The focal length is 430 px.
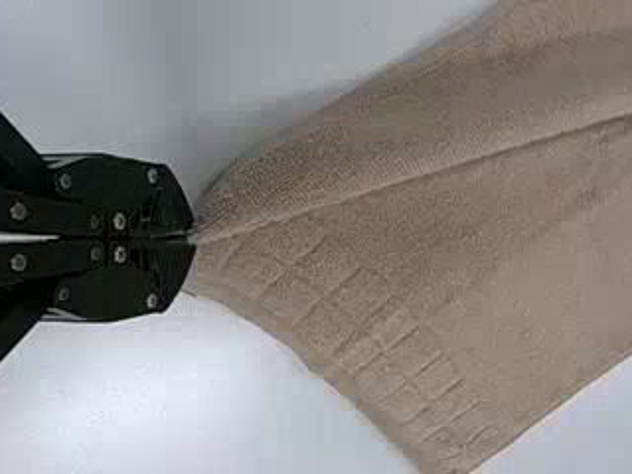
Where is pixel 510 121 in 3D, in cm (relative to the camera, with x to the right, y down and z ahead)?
(11.7, -6.9, 25.0)

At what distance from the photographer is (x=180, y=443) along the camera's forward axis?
0.917 ft

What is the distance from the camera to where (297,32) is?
0.234 m

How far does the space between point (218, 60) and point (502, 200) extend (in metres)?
0.196

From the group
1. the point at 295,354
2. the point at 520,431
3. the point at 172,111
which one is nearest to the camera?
the point at 172,111

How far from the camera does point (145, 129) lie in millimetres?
230

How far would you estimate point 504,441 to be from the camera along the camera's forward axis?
334 mm

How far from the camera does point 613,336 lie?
326 mm

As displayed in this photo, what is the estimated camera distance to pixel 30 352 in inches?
9.65

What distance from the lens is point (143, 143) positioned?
0.233 meters

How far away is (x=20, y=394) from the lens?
0.821ft

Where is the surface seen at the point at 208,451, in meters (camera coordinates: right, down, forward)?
(-0.071, 0.141, 0.286)

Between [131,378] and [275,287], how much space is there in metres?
0.100

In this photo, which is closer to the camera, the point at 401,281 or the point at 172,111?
the point at 172,111

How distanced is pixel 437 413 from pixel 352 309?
11.3 cm

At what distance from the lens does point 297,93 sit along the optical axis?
0.792 feet

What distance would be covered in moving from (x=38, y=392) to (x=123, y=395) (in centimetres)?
4.5

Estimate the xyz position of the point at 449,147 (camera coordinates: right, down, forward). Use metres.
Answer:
(0.077, -0.052, 0.245)

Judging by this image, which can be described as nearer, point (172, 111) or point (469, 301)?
point (172, 111)

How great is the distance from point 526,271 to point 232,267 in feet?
0.670

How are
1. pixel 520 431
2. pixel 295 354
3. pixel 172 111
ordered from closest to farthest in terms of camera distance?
pixel 172 111 < pixel 295 354 < pixel 520 431

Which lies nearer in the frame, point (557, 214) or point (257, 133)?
point (257, 133)

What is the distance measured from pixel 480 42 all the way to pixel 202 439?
0.305m
